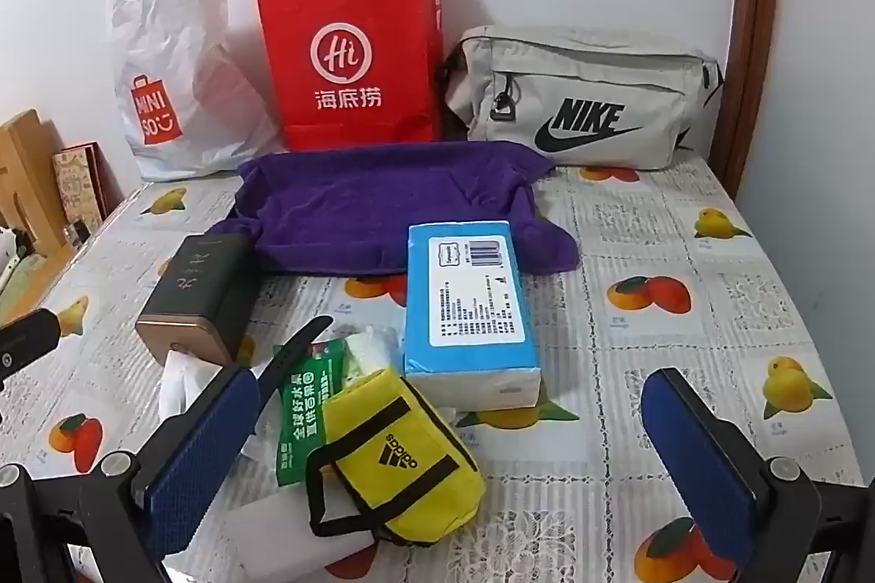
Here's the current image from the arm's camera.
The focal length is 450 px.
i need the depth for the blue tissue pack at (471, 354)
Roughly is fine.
28 cm.
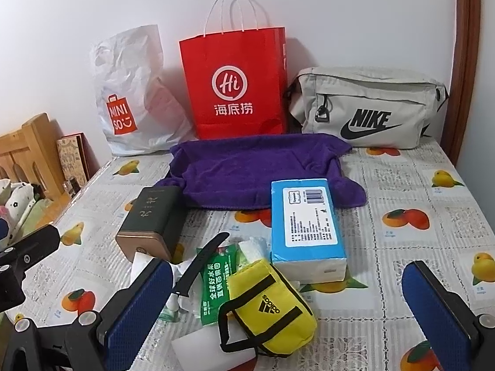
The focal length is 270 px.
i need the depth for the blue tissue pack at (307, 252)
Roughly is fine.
31 cm.
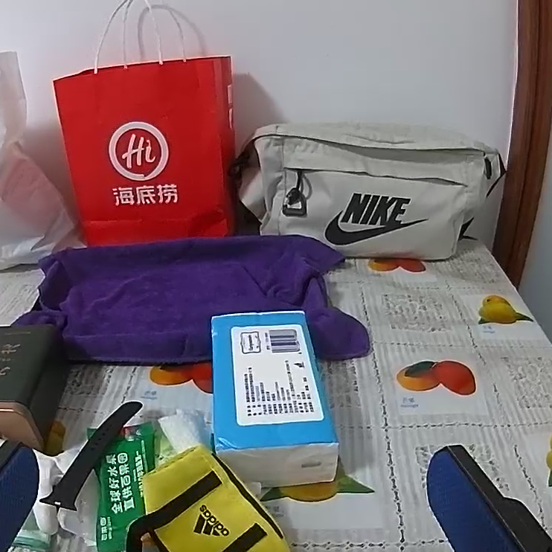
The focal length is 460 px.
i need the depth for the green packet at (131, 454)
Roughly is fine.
33 cm.
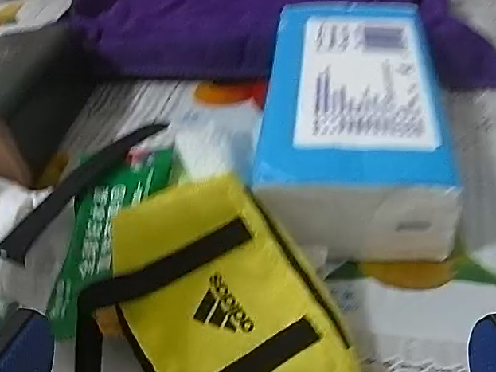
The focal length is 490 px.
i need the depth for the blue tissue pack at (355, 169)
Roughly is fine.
20 cm.
